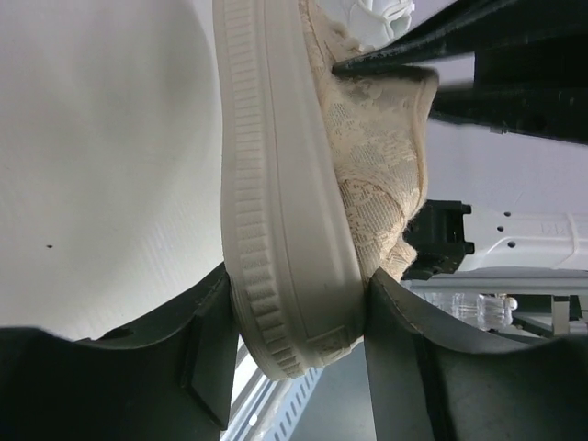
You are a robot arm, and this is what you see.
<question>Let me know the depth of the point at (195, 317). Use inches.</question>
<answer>3.4in.</answer>
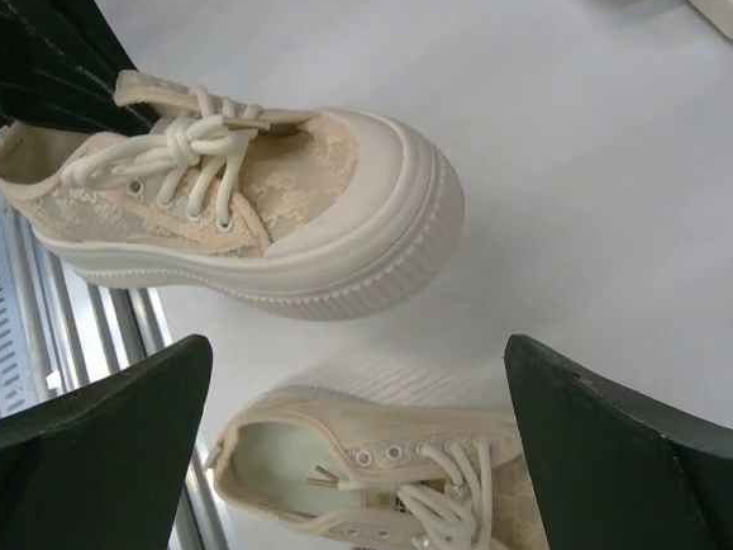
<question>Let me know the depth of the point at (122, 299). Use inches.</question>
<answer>16.6in.</answer>
